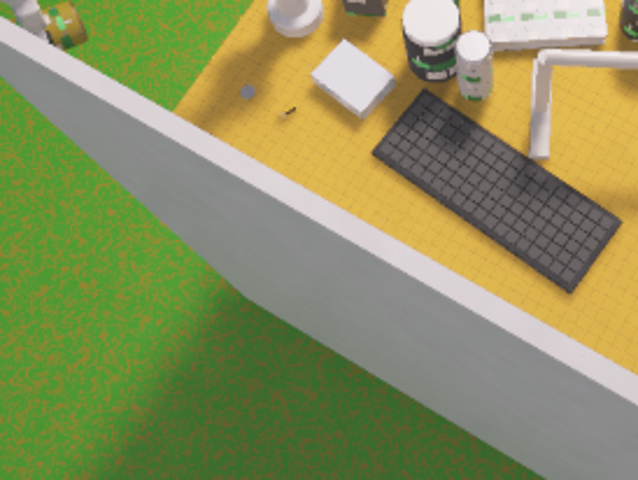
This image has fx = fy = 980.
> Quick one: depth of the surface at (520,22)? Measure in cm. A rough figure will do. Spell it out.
one hundred forty-four centimetres
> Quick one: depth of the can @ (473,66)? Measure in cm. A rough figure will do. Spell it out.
one hundred thirty-three centimetres
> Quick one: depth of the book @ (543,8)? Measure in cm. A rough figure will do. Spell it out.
one hundred forty-four centimetres
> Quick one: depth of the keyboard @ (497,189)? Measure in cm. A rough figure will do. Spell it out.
one hundred thirty-nine centimetres
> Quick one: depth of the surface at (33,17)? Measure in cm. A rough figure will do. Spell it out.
one hundred thirty-six centimetres
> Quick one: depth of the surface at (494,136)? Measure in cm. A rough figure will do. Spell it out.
one hundred forty-one centimetres
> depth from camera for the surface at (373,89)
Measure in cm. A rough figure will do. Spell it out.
one hundred forty-five centimetres
